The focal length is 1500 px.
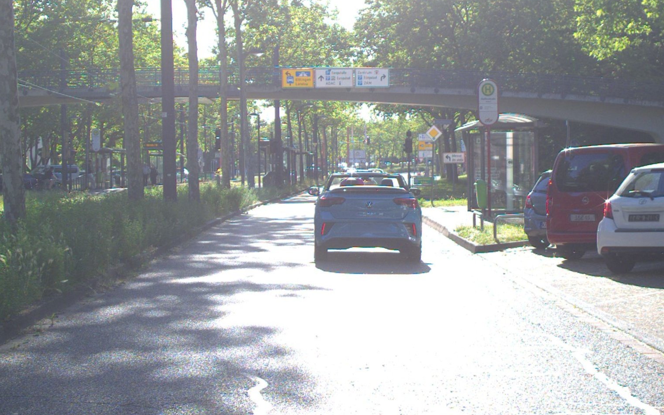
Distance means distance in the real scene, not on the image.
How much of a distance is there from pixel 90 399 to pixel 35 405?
364mm

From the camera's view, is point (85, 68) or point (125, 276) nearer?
point (125, 276)

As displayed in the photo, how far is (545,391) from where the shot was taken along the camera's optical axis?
34.5ft

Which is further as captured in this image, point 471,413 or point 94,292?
point 94,292

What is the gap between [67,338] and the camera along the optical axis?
44.2ft

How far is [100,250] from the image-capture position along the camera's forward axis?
18.1 meters

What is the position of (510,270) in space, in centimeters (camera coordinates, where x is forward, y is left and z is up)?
(2306, -274, -96)

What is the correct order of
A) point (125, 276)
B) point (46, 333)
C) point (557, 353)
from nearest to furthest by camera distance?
1. point (557, 353)
2. point (46, 333)
3. point (125, 276)

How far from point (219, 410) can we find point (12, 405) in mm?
1360

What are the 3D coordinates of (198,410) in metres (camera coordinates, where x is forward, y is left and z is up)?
(9.53, 0.85, -1.28)

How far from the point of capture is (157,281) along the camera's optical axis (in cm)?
1997

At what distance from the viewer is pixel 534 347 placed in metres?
13.1

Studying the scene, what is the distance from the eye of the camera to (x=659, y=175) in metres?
20.3

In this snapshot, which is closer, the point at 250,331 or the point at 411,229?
the point at 250,331

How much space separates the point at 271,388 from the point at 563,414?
2.13 m

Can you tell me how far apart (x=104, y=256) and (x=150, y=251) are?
3150 millimetres

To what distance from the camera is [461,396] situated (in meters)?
10.2

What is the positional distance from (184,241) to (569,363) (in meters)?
15.5

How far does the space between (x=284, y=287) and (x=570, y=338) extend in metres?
5.96

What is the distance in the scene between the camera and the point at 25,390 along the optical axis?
33.9 feet

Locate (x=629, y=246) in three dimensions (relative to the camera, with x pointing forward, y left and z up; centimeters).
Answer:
(2012, -398, -51)

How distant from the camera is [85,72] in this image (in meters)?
77.4

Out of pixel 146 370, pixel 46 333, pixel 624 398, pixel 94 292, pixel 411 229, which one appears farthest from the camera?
pixel 411 229
